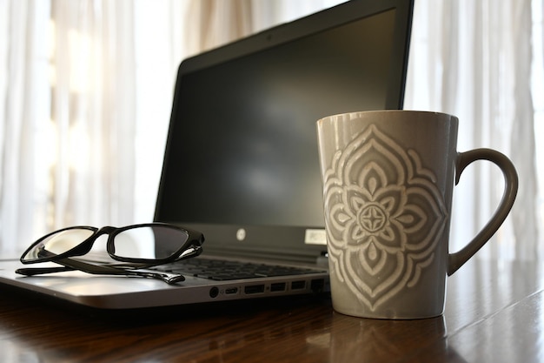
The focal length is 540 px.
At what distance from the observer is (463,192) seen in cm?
167

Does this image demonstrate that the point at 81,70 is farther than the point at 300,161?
Yes

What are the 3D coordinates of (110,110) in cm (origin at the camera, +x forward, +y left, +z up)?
(203, 60, 26)

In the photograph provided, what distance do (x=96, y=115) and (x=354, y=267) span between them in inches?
69.5

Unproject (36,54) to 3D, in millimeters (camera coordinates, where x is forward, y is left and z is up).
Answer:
(1893, 822, 442)

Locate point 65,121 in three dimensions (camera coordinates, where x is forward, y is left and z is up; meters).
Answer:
(1.94, 0.74, 0.21)

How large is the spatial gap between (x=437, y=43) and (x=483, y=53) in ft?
0.49

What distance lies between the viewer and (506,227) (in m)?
1.59

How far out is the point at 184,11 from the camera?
2.20m

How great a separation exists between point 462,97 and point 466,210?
13.8 inches

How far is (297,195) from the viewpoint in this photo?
0.74 m

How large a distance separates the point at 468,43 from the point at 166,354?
5.26ft

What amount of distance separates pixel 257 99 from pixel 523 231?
3.46 feet

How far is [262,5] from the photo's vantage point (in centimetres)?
214

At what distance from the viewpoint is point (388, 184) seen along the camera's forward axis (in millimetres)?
415

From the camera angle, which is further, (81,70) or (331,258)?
(81,70)

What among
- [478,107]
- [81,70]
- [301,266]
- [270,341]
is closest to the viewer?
[270,341]

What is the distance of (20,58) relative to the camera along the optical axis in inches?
73.0

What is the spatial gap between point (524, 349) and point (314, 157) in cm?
43

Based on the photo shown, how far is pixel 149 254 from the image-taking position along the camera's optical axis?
1.67 ft

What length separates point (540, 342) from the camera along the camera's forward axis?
0.34 meters

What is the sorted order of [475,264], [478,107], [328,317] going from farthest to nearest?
[478,107] > [475,264] > [328,317]
